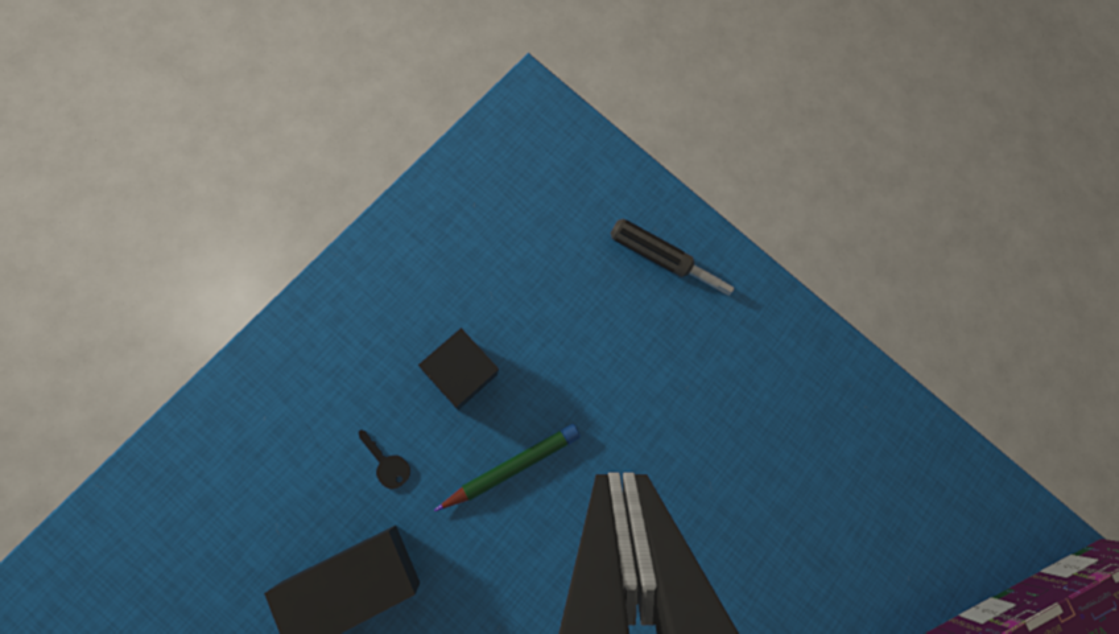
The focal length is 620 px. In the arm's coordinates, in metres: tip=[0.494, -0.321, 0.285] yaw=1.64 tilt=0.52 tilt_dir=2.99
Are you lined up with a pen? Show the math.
Pen: pixel (512, 466)
Going straight down, the gripper lands at: (526, 461)
Gap right in the image ~ -0.007 m
Gap up in the image ~ -0.004 m
Image right, in the arm's axes = (cos(yaw), sin(yaw)) = (cos(1.64), sin(1.64)) = (-0.069, 0.998)
Image up, in the arm's axes = (-sin(yaw), cos(yaw)) = (-0.998, -0.069)
Move = gap right * image right + gap up * image up = -0.007 * (-0.069, 0.998) + (-0.004) * (-0.998, -0.069) = (0.004, -0.007) m
Target = tip + move = (0.494, -0.321) + (0.004, -0.007) = (0.498, -0.328) m
Distance to move = sqrt(0.004**2 + (-0.007)**2) = 0.008 m
Lined up (within 0.02 m)? 0.008 < 0.02, so yes
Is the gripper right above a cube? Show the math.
Cube: pixel (459, 369)
Going straight down, the gripper lands at: (526, 461)
Gap right in the image ~ -0.041 m
Gap up in the image ~ 0.053 m
Image right, in the arm's axes = (cos(yaw), sin(yaw)) = (cos(1.64), sin(1.64)) = (-0.069, 0.998)
Image up, in the arm's axes = (-sin(yaw), cos(yaw)) = (-0.998, -0.069)
Move = gap right * image right + gap up * image up = -0.041 * (-0.069, 0.998) + 0.053 * (-0.998, -0.069) = (-0.050, -0.045) m
Target = tip + move = (0.494, -0.321) + (-0.050, -0.045) = (0.444, -0.366) m
Distance to move = sqrt((-0.050)**2 + (-0.045)**2) = 0.067 m
Lined up (within 0.02 m)? 0.067 >= 0.02, so no
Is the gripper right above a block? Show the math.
Block: pixel (345, 587)
Going straight down, the gripper lands at: (526, 461)
Gap right in the image ~ -0.099 m
Gap up in the image ~ -0.066 m
Image right, in the arm's axes = (cos(yaw), sin(yaw)) = (cos(1.64), sin(1.64)) = (-0.069, 0.998)
Image up, in the arm's axes = (-sin(yaw), cos(yaw)) = (-0.998, -0.069)
Move = gap right * image right + gap up * image up = -0.099 * (-0.069, 0.998) + (-0.066) * (-0.998, -0.069) = (0.073, -0.094) m
Target = tip + move = (0.494, -0.321) + (0.073, -0.094) = (0.567, -0.415) m
Distance to move = sqrt(0.073**2 + (-0.094)**2) = 0.119 m
Lined up (within 0.02 m)? 0.119 >= 0.02, so no
